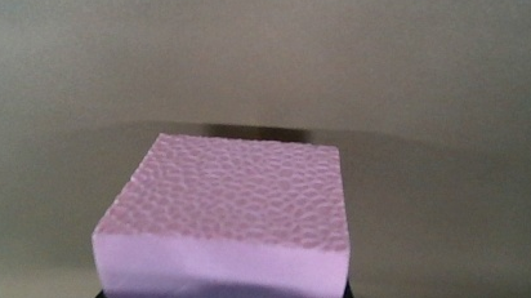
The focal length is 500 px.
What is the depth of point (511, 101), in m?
0.174
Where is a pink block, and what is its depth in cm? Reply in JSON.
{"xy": [223, 247], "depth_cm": 11.4}
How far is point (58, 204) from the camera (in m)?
0.202
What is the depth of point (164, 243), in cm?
11.5
